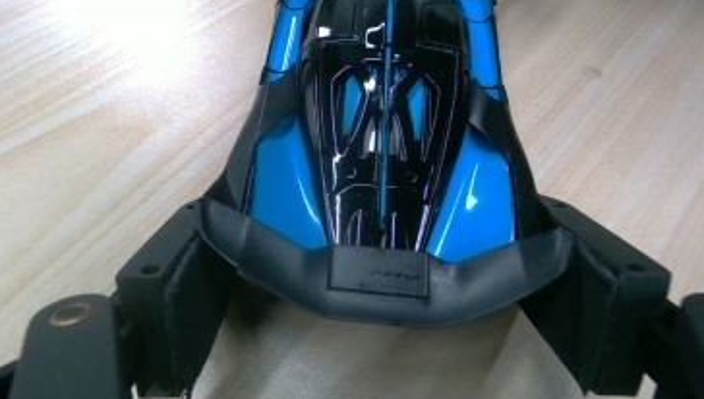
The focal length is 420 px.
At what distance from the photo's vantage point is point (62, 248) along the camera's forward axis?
10.6 centimetres

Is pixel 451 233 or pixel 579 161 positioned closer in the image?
pixel 451 233

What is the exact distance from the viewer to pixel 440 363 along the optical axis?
0.098 m

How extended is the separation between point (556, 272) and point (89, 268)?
10.6 cm

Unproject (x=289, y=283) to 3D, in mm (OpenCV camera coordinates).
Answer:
(-10, 13, 67)

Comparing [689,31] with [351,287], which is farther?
[689,31]

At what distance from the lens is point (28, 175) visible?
11.6cm

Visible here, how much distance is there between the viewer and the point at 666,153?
0.429 ft

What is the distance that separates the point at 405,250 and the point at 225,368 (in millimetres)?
54

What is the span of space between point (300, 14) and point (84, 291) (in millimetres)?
88

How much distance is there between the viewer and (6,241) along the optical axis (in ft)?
0.348

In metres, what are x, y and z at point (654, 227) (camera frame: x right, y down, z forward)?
(0.082, 0.008, 0.118)

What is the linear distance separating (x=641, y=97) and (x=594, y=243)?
9.8 centimetres

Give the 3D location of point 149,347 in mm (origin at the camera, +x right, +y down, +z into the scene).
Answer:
(-32, 23, 64)

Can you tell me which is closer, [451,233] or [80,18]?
[451,233]

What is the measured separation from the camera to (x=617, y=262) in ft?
0.215

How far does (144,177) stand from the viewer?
0.118 metres

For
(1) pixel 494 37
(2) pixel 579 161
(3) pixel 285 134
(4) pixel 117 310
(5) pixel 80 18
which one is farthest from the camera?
(5) pixel 80 18

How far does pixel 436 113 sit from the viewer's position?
0.085 m

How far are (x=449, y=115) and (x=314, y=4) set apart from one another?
0.045 meters

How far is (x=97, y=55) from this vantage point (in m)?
0.140

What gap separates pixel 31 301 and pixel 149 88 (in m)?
0.072

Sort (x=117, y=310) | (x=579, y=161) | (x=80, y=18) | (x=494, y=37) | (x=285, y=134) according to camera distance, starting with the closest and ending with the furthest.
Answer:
(x=117, y=310) < (x=285, y=134) < (x=494, y=37) < (x=579, y=161) < (x=80, y=18)
